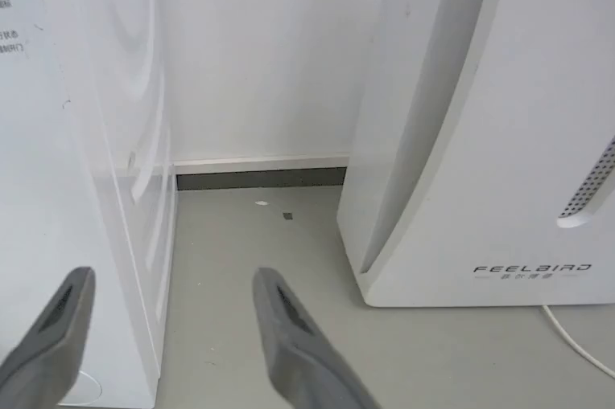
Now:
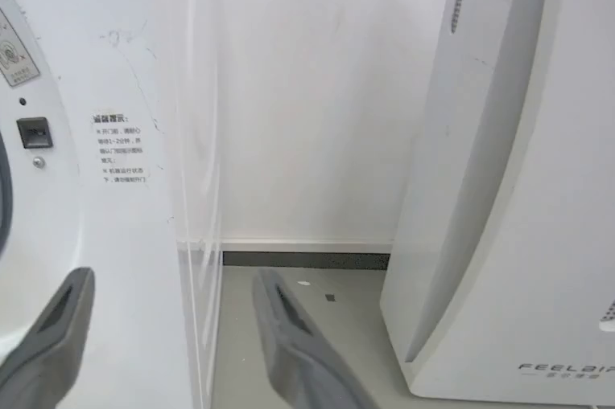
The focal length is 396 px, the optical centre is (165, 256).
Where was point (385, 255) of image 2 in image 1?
[340, 169]
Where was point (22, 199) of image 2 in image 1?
out of view
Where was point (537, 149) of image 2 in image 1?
[504, 18]
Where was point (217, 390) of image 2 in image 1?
[172, 317]
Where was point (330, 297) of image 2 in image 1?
[288, 216]
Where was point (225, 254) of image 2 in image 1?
[179, 177]
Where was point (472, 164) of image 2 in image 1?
[432, 45]
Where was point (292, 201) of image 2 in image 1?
[246, 114]
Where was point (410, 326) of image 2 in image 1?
[364, 239]
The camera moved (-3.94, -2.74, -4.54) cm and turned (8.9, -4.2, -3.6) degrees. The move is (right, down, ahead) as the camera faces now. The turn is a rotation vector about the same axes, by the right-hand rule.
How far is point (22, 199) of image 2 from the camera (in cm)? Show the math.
Same point in image 1: out of view, so can't triangulate
Depth ≈ 32.7 cm
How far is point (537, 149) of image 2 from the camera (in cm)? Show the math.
Same point in image 1: (504, 18)
Lens distortion: too large to triangulate
Depth ≈ 35.3 cm
